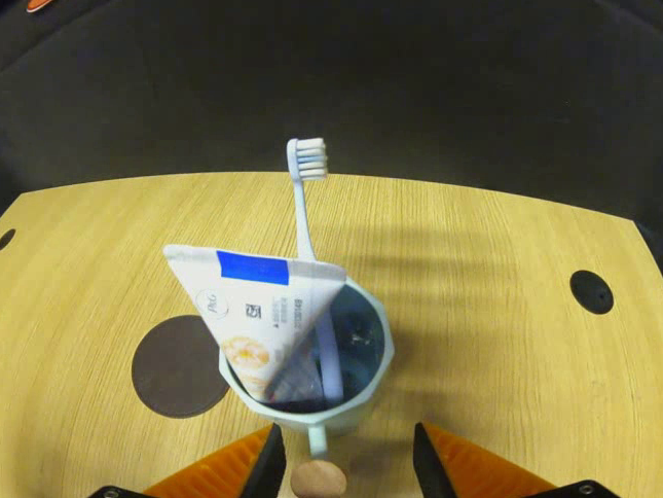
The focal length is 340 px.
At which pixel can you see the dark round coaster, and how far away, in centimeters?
(178,365), 24.8 centimeters

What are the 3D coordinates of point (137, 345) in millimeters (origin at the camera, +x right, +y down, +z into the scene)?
(-187, 97, 262)

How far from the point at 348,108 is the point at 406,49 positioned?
0.094m

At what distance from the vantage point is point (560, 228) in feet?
1.113

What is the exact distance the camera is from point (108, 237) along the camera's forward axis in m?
0.364

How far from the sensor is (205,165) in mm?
421

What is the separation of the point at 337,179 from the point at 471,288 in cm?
21.5

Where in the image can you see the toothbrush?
(303, 235)

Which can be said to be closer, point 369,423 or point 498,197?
point 369,423

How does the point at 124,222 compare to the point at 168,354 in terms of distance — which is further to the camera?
the point at 124,222

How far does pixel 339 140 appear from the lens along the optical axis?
352 mm

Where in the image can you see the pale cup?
[311, 362]

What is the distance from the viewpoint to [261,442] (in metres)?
0.118

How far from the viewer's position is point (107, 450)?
0.613 ft

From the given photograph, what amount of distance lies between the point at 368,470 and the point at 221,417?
12.4cm

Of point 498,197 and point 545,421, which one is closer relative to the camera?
point 545,421

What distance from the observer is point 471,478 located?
0.267 ft

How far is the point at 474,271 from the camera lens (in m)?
0.302

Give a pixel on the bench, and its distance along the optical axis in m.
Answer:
(505, 248), 0.321 m

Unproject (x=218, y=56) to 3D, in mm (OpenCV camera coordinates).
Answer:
(-112, -221, 262)

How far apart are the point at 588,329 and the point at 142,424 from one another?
0.436 m

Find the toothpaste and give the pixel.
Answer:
(258,316)
